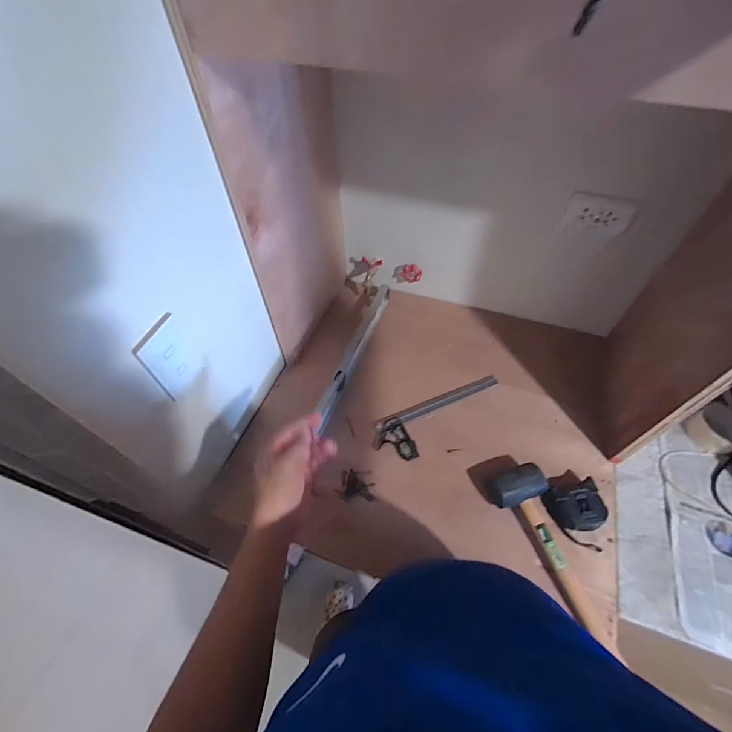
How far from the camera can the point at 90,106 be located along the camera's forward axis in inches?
16.93

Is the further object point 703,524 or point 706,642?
point 703,524

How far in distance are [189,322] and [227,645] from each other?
0.40 meters

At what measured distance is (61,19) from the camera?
15.48 inches

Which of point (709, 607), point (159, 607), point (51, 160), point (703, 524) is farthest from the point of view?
point (159, 607)

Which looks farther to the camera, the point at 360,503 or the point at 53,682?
the point at 53,682

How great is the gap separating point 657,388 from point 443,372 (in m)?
0.41

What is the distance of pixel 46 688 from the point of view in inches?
41.09

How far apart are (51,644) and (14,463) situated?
118.9cm

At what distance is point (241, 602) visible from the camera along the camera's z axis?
0.41 metres

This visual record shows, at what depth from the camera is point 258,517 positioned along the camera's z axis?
44.1cm

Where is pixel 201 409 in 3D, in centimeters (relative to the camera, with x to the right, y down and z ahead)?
(-27.4, 7.3, 62.3)

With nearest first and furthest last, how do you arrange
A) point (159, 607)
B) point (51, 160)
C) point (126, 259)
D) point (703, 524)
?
1. point (51, 160)
2. point (126, 259)
3. point (703, 524)
4. point (159, 607)

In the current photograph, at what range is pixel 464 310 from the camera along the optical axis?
989 millimetres

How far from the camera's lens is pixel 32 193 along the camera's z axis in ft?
1.26

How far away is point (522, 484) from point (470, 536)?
0.427 feet

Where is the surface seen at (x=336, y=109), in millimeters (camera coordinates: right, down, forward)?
(-56, -489, 713)

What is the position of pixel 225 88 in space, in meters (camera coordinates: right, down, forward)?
(-0.172, -0.341, 0.458)

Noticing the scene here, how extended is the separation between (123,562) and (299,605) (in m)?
0.66

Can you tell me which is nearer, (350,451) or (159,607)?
(350,451)

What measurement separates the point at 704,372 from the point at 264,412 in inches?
30.94

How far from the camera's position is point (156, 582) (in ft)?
4.59

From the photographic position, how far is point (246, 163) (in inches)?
21.36
